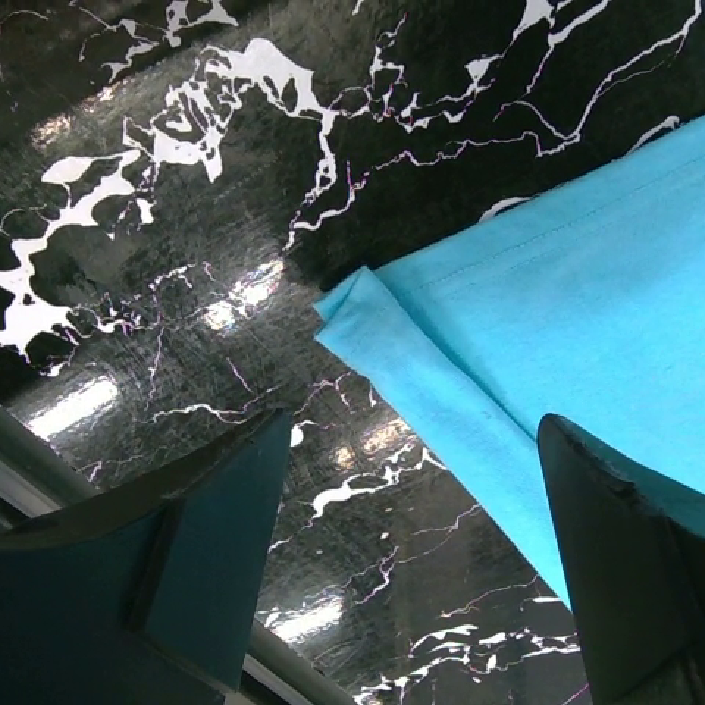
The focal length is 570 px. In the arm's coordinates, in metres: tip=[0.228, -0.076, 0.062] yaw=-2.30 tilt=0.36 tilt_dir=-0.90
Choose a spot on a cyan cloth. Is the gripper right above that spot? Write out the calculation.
Cyan cloth: at (683, 301)
Where the gripper would land: (405, 353)
Error right in the image ≈ 0.095 m
Error up in the image ≈ 0.012 m
Image right, in the arm's axes = (cos(yaw), sin(yaw)) = (cos(-2.30), sin(-2.30)) = (-0.666, -0.746)
Image up, in the arm's axes = (-sin(yaw), cos(yaw)) = (0.746, -0.666)
Move = error right × image right + error up × image up = 0.095 × (-0.666, -0.746) + 0.012 × (0.746, -0.666) = (-0.054, -0.079) m
Target = tip + move = (0.228, -0.076) + (-0.054, -0.079) = (0.174, -0.155) m
Length of the move = √((-0.054)² + (-0.079)²) = 0.096 m
Lined up (within 0.02 m)? 0.096 ≥ 0.02, so no
